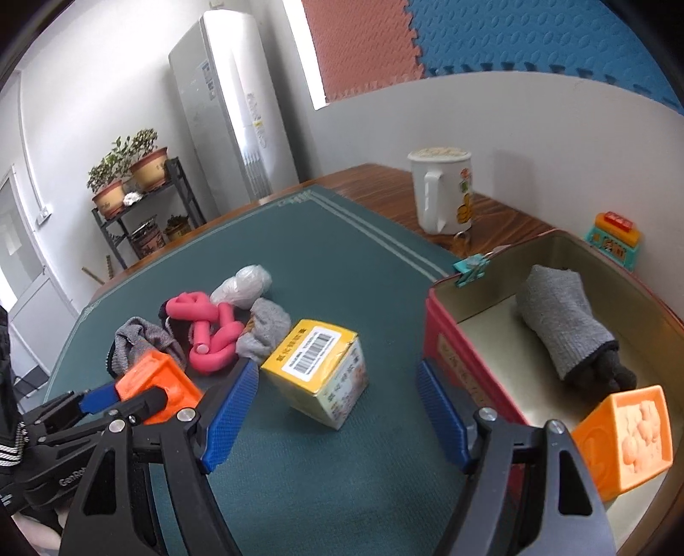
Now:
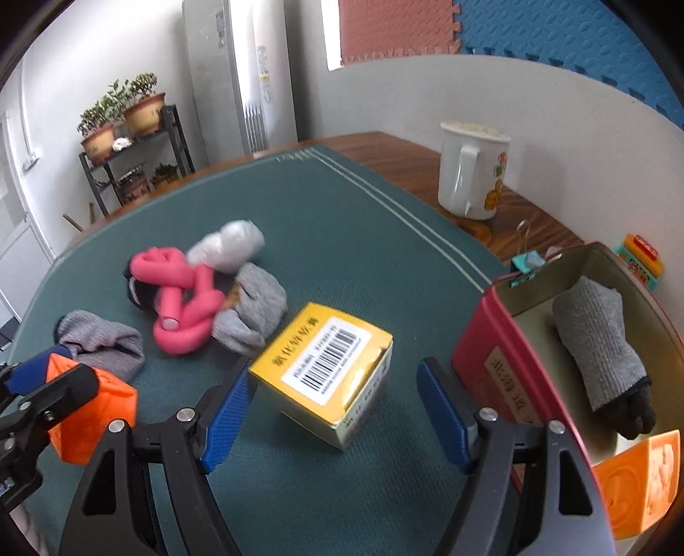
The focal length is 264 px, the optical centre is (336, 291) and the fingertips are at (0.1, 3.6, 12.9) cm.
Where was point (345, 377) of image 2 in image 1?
[323, 362]
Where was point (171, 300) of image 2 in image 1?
[201, 331]
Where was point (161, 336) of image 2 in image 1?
[196, 359]
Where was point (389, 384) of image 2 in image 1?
[372, 376]
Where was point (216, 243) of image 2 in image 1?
[233, 285]
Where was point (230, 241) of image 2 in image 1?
[243, 282]
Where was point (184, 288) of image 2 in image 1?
[211, 321]
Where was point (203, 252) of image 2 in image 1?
[223, 293]
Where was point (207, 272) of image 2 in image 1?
[228, 308]
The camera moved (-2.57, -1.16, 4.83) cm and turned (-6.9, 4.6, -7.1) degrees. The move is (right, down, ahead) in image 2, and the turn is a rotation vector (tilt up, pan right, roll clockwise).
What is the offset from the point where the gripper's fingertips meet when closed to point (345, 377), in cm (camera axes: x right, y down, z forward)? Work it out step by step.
In image 1: (323, 362)
Lens distortion: small
Corrected for the turn = (323, 362) rotated by (6.9, -4.6, 7.1) degrees = (296, 326)
Parallax in y = 326 - 377 = -51 px
Pixels from centre = 326 - 291 = 35 px
Depth = (focal length × move down - pixels from centre × move ahead) / parallax = (264 × (-1.16) - 35 × 4.83) / (-51) = (-306.24 - 169.05) / (-51) = -475.29 / (-51) = 9.3 cm
Right of the camera = (x - centre x) × depth / focal length = (345 - 336) × 9.3 / 264 = 0.3 cm
Down from the camera = (y - centre y) × depth / focal length = (377 - 291) × 9.3 / 264 = 3.0 cm
From the fingertips = (right, down, depth) - fingertips = (0.3, 3.0, 9.3) - (0.1, 3.6, 12.9) = (0.2, -0.6, -3.6) cm
Would closing now pinch that exact spot? maybe
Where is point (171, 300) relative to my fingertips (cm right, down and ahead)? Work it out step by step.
In image 1: (201, 331)
Lens distortion: too large to triangulate
Estimated depth ≈ 15.3 cm
Right of the camera ≈ -11.2 cm
Down from the camera ≈ 0.6 cm
From the fingertips = (right, down, depth) - fingertips = (-11.2, 0.6, 15.3) - (0.1, 3.6, 12.9) = (-11.3, -3.0, 2.4) cm
Would closing now pinch that exact spot? no
